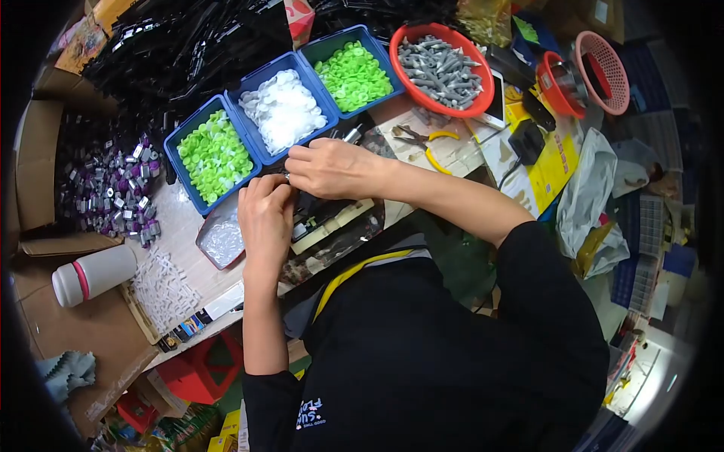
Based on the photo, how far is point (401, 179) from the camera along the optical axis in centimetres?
26.6

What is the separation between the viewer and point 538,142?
1.153ft

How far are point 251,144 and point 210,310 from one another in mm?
291

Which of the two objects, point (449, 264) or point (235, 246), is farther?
point (449, 264)

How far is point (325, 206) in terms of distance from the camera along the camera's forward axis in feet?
1.05

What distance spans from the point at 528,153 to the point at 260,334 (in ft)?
1.84

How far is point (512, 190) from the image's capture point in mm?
397

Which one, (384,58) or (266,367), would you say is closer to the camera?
(266,367)

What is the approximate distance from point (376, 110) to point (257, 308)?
1.119ft

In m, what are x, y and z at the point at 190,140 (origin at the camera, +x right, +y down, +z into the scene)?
(-0.254, -0.120, 0.262)

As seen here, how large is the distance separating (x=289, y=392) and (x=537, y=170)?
63.0 centimetres

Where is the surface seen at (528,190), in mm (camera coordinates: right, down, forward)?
(371, -68, 410)

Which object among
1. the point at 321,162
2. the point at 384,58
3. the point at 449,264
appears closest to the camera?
the point at 321,162

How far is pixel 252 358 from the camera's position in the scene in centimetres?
25.9

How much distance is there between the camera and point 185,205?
30.6 centimetres

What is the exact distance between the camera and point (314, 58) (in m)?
0.30

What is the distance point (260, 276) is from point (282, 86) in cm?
26.7

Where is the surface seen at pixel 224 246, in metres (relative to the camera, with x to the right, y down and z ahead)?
(-0.221, 0.042, 0.325)

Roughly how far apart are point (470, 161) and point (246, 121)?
383mm

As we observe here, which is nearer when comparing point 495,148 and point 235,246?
point 235,246

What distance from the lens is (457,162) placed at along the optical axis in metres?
0.38

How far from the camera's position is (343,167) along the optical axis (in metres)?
0.25

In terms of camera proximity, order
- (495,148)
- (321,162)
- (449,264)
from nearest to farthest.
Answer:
(321,162), (495,148), (449,264)
